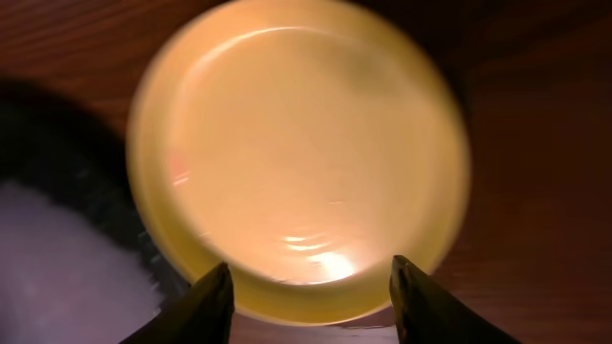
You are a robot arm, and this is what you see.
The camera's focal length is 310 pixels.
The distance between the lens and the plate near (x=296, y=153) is 19 centimetres.
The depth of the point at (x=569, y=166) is 15 centimetres.
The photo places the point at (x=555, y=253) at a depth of 17 centimetres.
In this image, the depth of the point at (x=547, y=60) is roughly 15 centimetres.
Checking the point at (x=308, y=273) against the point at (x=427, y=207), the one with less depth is the point at (x=427, y=207).
